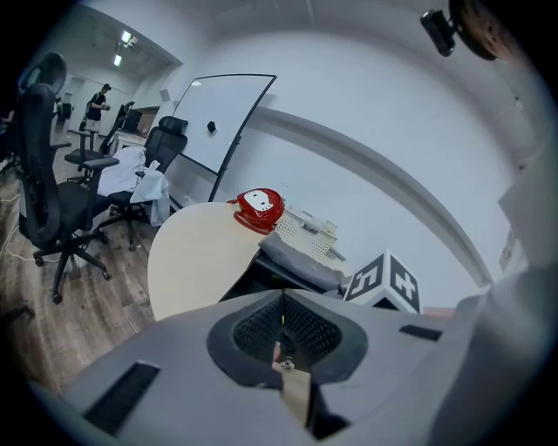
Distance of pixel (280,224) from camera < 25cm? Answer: no
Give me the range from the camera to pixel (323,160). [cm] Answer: approx. 91.8cm
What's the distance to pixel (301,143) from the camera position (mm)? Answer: approx. 950mm
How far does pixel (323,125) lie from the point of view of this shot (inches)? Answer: approx. 30.1in
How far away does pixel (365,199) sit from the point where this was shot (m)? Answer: approx. 0.855m
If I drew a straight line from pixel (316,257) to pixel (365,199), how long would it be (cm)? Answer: approx. 66.2cm
